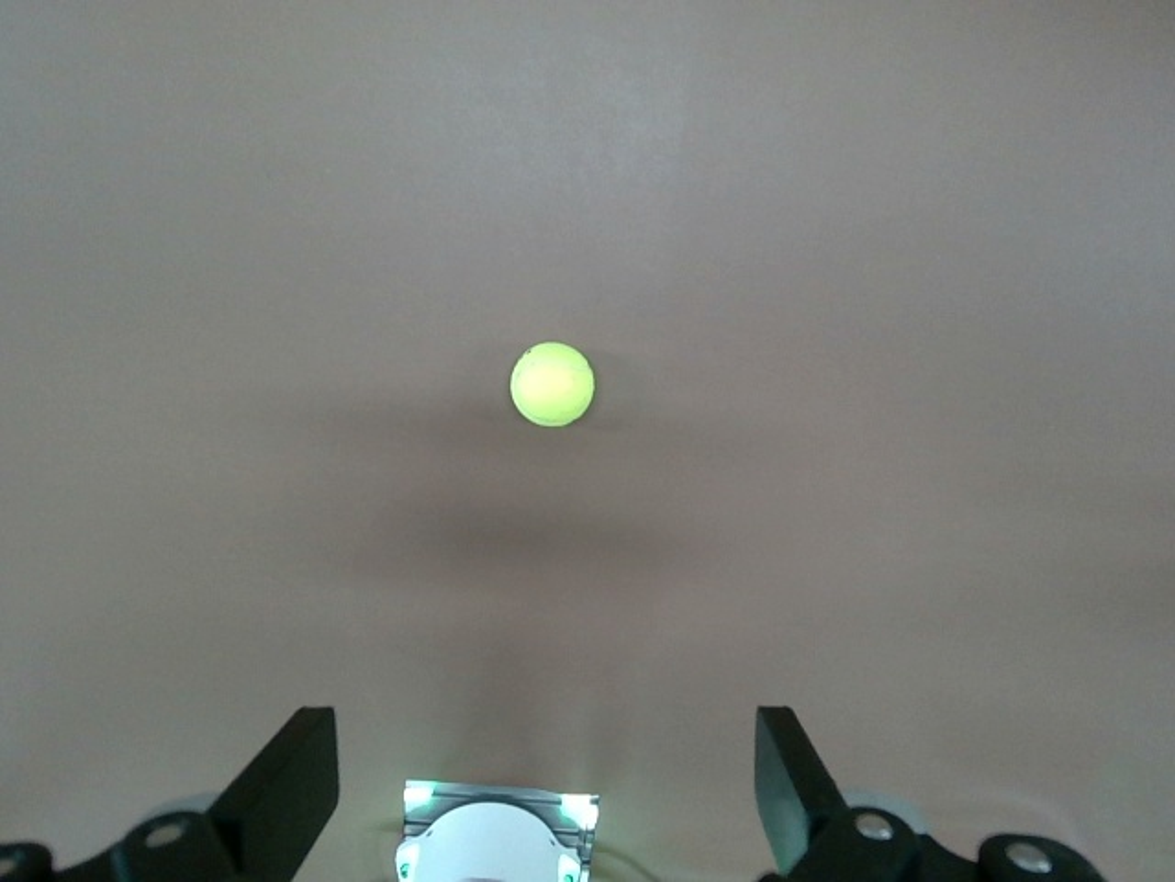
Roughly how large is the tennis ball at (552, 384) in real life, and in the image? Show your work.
Physical size ≈ 6.6 cm
Edge pixels: (552, 342), (552, 427)
Apparent size = 427 - 342 = 85 px
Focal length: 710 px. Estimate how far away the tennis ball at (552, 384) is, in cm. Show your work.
Distance = focal length × physical size / apparent size = 710 × 6.6 / 85 = 55.1 cm
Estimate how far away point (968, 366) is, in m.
0.594
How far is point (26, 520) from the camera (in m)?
0.607
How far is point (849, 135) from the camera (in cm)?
53.9
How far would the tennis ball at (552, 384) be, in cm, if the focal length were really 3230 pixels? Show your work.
Distance = focal length × physical size / apparent size = 3230 × 6.6 / 85 = 250.8 cm
